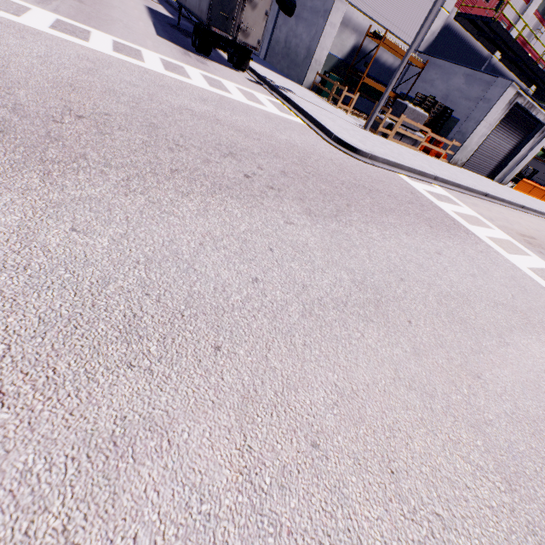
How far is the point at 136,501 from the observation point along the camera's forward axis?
54.6 inches

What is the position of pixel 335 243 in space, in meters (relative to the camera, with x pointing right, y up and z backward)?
(0.98, 0.45, -4.26)

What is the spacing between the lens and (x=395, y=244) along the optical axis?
517 centimetres

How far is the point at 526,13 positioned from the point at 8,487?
35873 millimetres

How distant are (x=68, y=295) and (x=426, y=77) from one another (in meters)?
26.2

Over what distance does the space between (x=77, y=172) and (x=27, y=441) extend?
285 centimetres

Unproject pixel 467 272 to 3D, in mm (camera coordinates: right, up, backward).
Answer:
(3992, 9, -5566)

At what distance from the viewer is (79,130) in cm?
384

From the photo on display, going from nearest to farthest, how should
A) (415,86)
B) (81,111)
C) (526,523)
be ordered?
(526,523)
(81,111)
(415,86)

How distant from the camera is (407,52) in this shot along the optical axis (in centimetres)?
1233

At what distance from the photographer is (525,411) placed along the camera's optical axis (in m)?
3.05

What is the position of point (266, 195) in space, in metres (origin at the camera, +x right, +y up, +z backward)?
(-0.11, 1.30, -4.60)

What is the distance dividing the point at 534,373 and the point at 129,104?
799 cm

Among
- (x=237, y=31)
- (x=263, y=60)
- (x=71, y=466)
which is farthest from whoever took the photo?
(x=263, y=60)

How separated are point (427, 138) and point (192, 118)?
53.7ft

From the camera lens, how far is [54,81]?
475cm

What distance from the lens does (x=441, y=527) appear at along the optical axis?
72.4 inches

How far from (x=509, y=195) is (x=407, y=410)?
2279cm

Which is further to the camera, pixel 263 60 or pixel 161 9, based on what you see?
pixel 161 9

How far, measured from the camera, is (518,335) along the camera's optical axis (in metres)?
4.35

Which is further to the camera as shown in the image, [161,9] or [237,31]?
[161,9]

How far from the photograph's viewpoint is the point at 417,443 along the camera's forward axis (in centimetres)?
224
